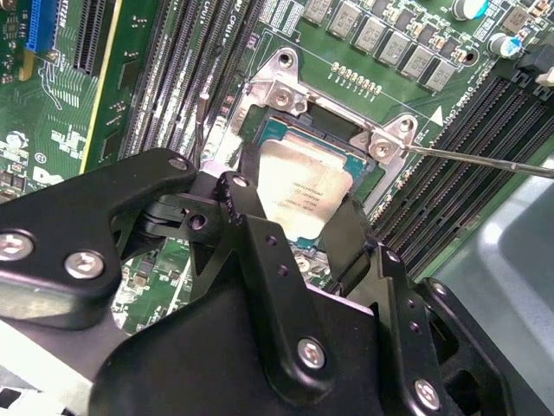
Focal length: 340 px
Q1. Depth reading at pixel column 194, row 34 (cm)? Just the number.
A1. 12.8

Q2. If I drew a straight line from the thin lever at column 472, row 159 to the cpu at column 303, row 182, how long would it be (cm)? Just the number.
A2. 6.6

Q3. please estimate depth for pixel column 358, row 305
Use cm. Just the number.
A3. 9.2

